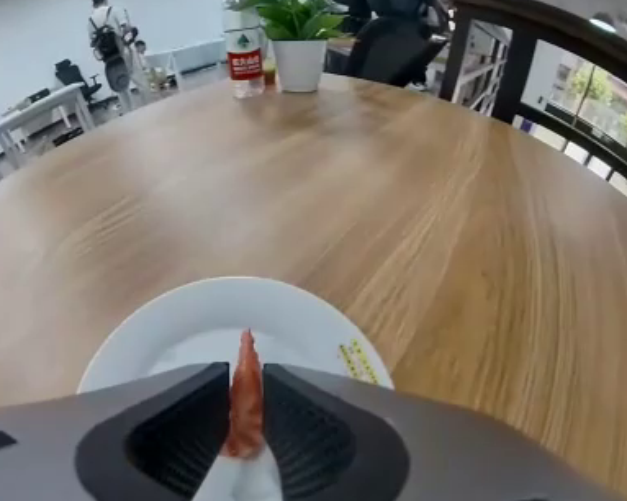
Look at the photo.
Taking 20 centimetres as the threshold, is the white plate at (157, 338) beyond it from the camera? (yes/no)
No

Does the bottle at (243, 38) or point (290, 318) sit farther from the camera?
The bottle at (243, 38)

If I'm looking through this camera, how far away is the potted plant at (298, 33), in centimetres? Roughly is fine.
36 centimetres

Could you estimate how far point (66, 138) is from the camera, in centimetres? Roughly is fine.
160 centimetres

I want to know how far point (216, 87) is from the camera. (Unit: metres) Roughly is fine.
0.51 metres

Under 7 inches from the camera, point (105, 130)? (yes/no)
No

